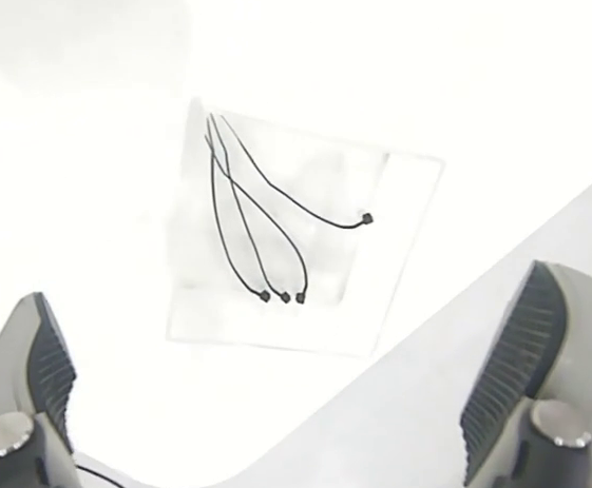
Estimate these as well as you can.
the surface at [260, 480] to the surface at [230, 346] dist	1128 mm
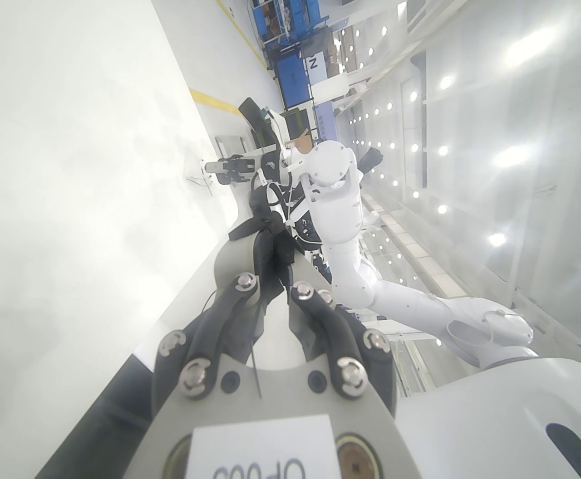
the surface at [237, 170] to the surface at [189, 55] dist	2159 mm
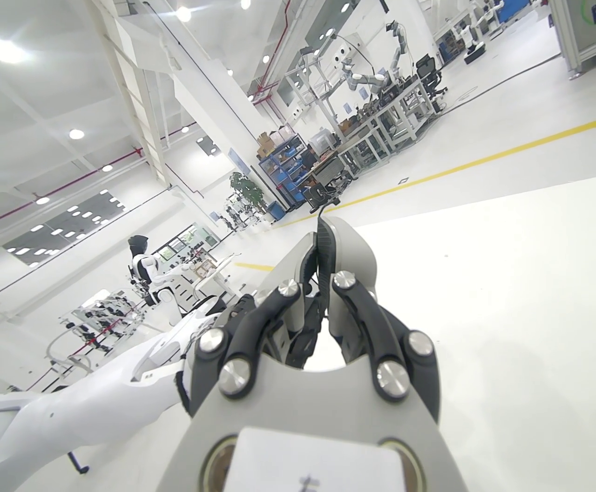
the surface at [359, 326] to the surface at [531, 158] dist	2349 mm
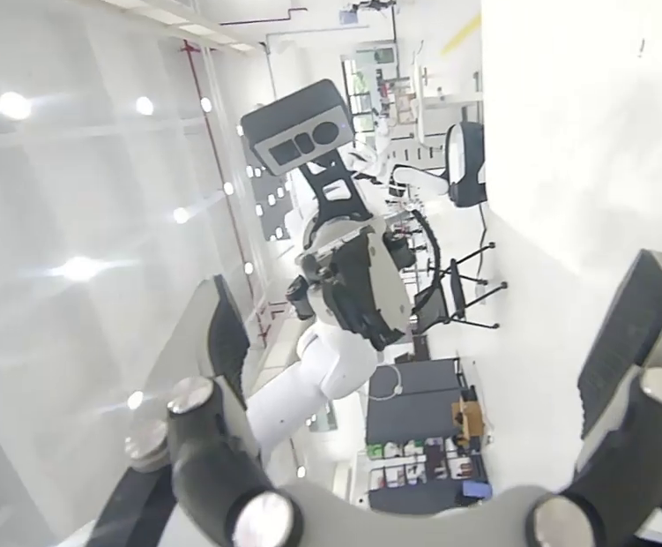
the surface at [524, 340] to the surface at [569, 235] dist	2578 mm
